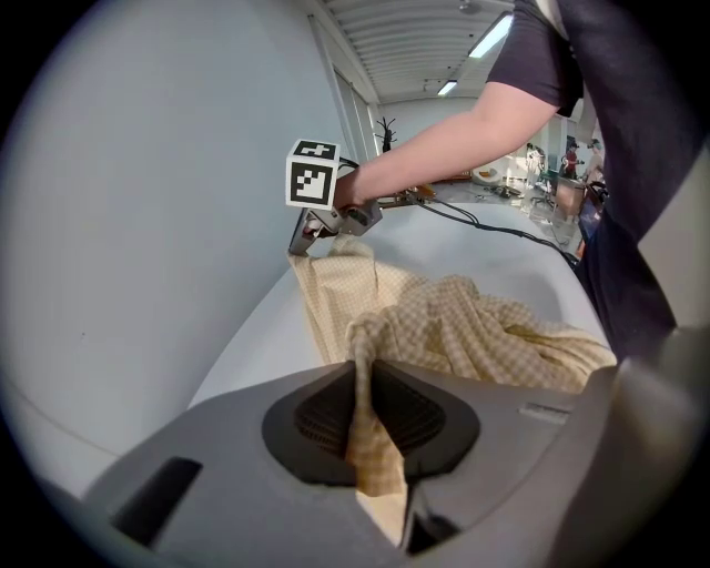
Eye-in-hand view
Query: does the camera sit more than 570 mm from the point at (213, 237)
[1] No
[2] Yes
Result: 1
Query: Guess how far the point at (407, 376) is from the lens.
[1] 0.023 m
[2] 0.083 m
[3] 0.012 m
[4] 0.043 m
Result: 2
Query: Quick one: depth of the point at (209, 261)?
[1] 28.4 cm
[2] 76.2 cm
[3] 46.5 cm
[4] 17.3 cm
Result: 1
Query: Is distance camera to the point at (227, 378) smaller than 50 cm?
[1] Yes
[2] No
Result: 1
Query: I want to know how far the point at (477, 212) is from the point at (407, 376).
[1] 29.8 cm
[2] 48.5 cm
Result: 2
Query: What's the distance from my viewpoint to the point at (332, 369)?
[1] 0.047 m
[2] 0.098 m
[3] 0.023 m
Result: 2
